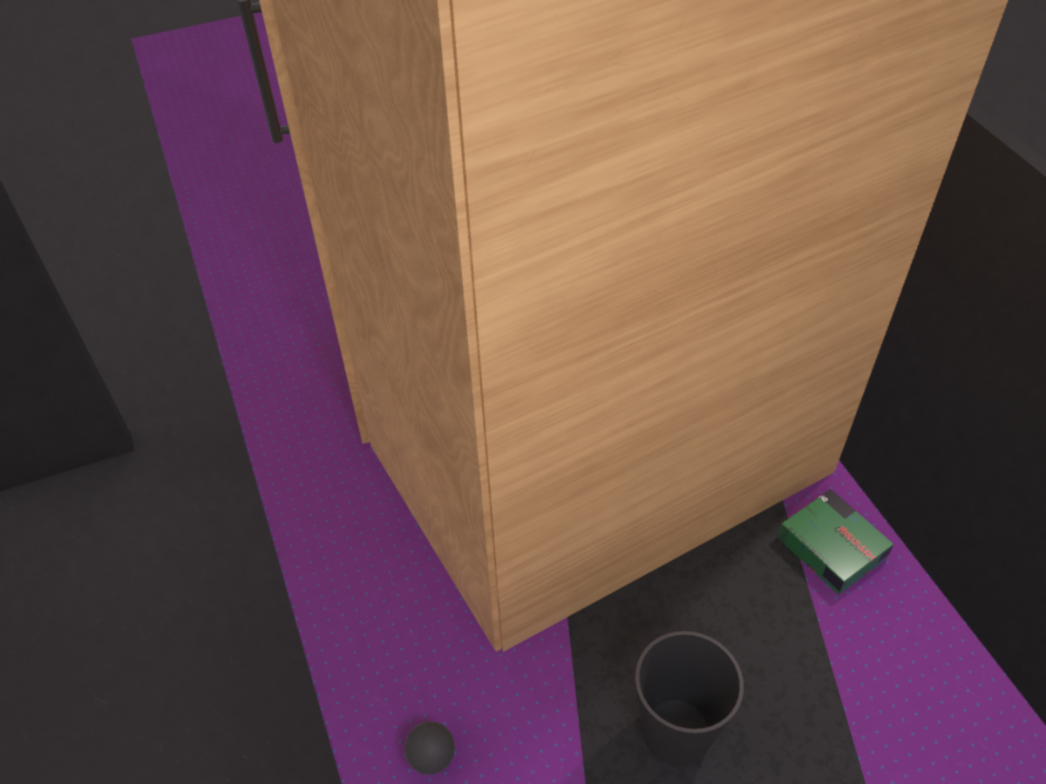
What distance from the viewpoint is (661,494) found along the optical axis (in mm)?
868

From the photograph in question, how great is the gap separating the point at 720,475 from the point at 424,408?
0.294 metres

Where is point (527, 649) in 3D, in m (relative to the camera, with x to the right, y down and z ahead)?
(0.004, 0.239, 0.917)

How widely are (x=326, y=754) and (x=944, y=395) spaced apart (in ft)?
3.589

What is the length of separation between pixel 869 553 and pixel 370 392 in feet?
1.653

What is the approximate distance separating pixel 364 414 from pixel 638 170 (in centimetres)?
53.6

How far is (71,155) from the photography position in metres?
2.698

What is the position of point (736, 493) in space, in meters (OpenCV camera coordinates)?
(0.206, 0.098, 0.950)

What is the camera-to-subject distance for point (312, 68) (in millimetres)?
669

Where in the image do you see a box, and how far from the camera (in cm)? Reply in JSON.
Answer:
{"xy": [834, 541], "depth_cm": 95.6}

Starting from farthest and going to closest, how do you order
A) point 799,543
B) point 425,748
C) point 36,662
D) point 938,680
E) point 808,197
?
point 36,662
point 799,543
point 938,680
point 425,748
point 808,197

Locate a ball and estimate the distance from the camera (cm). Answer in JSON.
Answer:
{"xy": [430, 747], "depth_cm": 81.7}

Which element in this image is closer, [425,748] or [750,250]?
[750,250]

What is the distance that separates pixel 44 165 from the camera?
2.669 m

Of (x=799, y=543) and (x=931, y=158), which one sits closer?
(x=931, y=158)

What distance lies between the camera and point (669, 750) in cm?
81.0

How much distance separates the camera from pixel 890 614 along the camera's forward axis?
0.933 m

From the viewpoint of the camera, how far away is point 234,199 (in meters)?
1.368

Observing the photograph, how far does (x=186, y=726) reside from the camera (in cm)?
163.7
